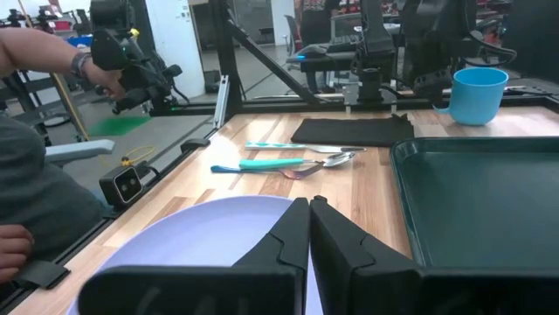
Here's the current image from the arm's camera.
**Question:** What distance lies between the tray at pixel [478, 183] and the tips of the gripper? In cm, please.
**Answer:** roughly 38.4 cm

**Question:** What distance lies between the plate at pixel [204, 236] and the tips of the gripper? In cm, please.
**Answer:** roughly 25.8 cm

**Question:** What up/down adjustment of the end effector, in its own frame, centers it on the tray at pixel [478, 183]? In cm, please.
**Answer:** 11.2 cm down

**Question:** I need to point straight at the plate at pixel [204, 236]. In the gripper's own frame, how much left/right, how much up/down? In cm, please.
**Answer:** 10.1 cm left; 14.8 cm down

